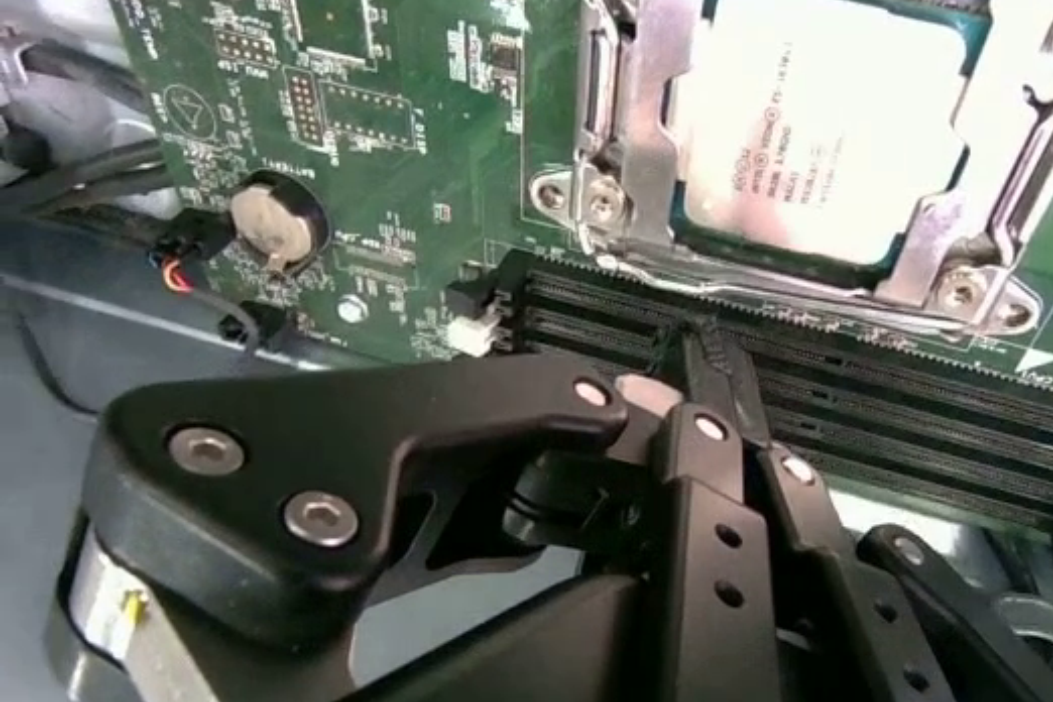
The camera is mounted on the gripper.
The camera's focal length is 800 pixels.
[request] Tell me if the cpu would slide into a 0.03 m opening without touching the sides.
[reply] No
[request] Which sits in front relative to the camera, the metal-framed socket or the motherboard?
[reply] The nearer one is the metal-framed socket.
[request] Estimate the distance from the camera to the cpu.
[reply] Close to 0.131 m.
